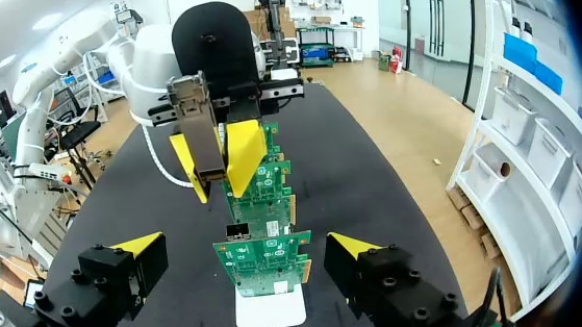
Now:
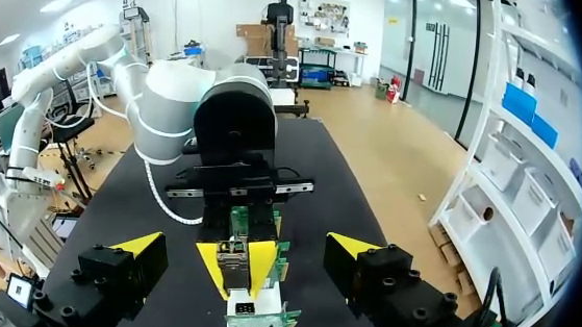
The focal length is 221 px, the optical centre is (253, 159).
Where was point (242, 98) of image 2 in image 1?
[217, 9]
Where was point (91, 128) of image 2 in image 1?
[98, 131]
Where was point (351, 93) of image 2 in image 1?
[354, 67]
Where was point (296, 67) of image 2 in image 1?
[295, 47]
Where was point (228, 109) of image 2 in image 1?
[204, 19]
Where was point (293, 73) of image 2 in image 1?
[293, 54]
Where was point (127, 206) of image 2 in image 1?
[131, 181]
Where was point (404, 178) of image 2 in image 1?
[416, 144]
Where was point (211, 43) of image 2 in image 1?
hidden
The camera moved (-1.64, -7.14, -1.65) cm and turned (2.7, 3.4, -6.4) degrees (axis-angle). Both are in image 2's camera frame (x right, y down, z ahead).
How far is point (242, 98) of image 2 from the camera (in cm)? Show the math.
Same point in image 1: (217, 9)
Lens distortion: too large to triangulate
Estimated depth ≈ 16.4 cm
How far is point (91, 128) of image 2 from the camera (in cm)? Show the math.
Same point in image 1: (98, 131)
Lens distortion: too large to triangulate
Estimated depth ≈ 268.9 cm
